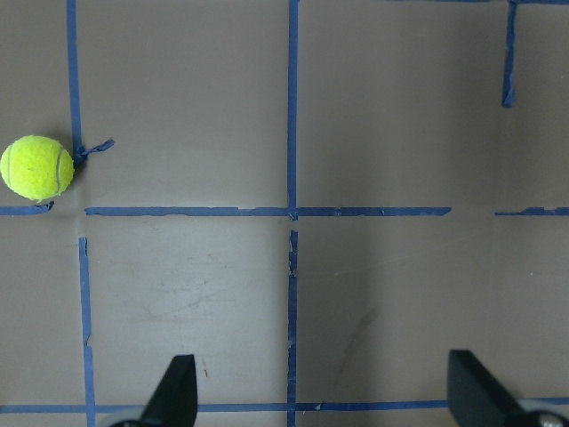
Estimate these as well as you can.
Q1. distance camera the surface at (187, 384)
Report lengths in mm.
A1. 133 mm

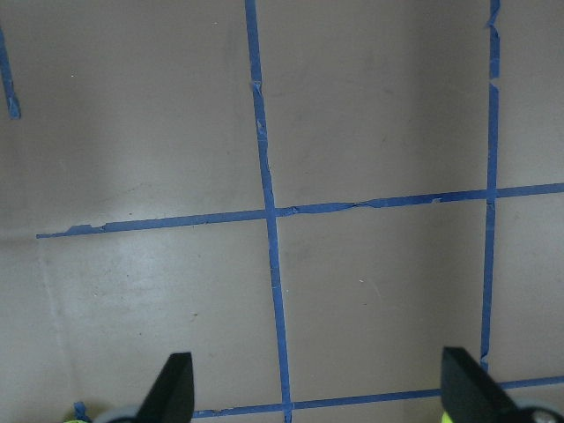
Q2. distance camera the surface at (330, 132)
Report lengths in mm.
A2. 418 mm

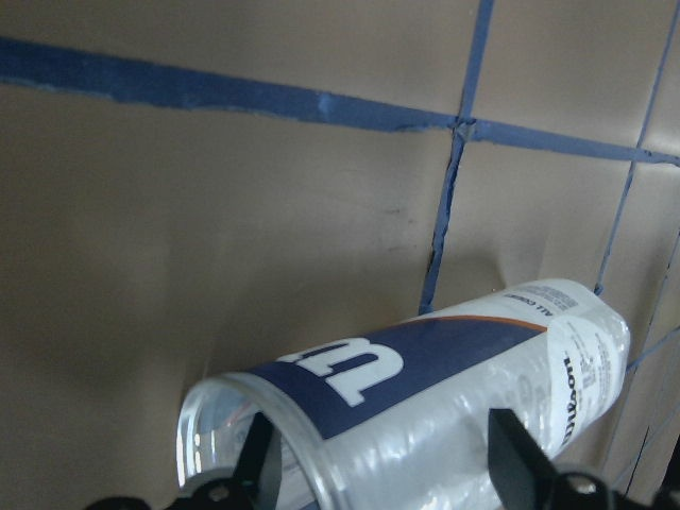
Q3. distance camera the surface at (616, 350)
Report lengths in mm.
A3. 225 mm

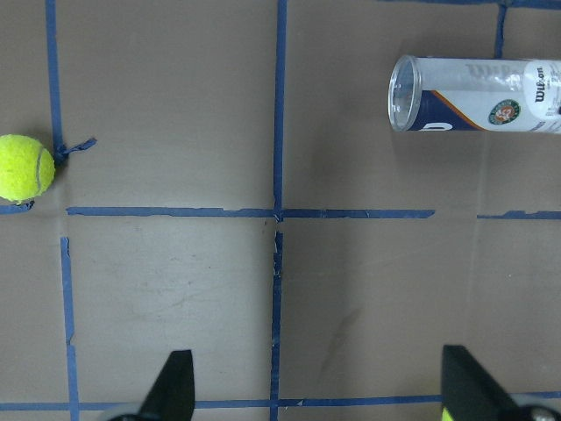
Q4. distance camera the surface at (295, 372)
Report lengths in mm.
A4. 502 mm

